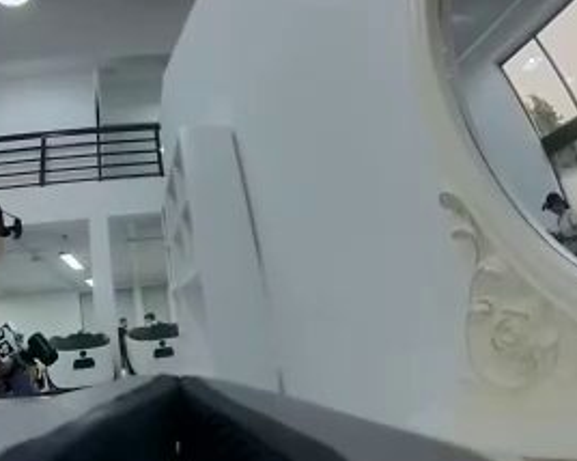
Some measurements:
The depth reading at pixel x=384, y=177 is 72cm.
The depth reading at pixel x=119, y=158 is 339cm.
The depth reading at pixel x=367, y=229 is 78cm.
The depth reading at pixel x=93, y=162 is 325cm.
